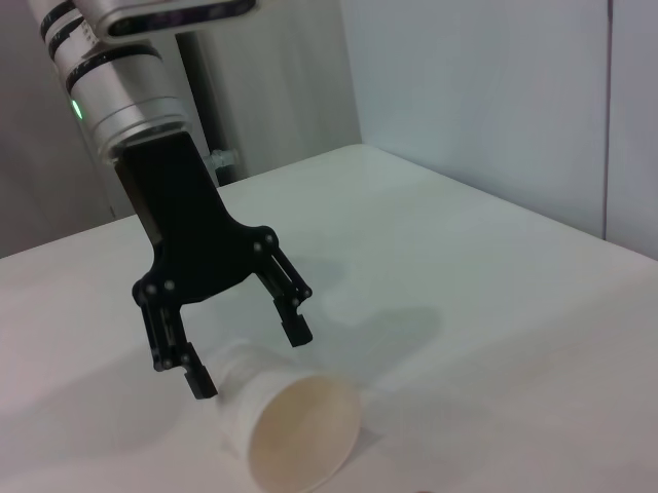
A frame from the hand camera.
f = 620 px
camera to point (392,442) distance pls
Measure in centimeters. 38.3 cm
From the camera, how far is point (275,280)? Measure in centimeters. 37.8 cm
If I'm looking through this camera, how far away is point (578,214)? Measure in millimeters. 575 mm
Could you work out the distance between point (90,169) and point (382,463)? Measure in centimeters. 165.4 cm
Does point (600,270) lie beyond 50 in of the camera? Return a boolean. false
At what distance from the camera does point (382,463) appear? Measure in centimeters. 36.9 cm
